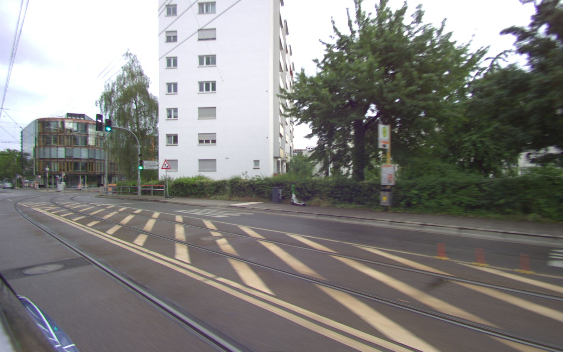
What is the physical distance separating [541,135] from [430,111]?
6475 millimetres

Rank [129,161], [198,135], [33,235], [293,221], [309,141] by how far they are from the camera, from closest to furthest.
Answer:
[33,235]
[293,221]
[309,141]
[198,135]
[129,161]

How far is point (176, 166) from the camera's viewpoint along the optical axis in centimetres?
3215

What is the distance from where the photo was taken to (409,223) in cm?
930

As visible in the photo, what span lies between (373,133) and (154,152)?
90.8 ft

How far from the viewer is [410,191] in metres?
12.1

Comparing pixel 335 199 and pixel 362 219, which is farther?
pixel 335 199

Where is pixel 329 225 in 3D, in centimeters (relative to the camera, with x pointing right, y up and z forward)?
(180, -170, 1015)

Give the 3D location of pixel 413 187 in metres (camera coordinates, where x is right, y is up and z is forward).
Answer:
(5.62, -0.52, 12.09)

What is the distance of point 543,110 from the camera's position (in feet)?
27.9

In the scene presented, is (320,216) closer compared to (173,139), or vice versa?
(320,216)

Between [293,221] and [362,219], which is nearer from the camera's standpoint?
[362,219]

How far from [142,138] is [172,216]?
27.4 meters

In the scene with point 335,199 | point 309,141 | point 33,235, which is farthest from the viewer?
point 309,141

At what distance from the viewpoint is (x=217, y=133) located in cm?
3146

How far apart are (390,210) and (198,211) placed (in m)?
9.44

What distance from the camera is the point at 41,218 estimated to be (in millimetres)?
12382

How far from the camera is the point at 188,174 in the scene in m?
31.8

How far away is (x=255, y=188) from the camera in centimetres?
1844

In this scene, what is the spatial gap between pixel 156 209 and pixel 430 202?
13.9m

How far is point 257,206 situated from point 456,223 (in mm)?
9702

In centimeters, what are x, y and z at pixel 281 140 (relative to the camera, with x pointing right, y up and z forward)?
(69, 473, 4185)

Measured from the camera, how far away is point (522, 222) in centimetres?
906
